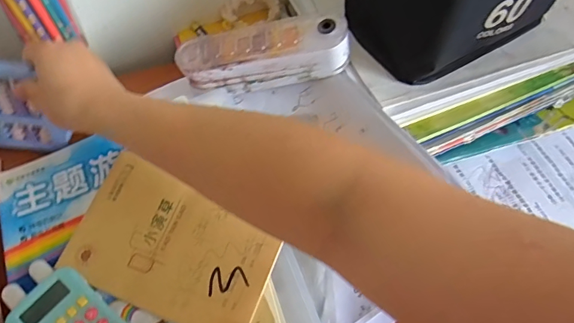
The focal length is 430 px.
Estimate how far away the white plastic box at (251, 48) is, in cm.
43.3
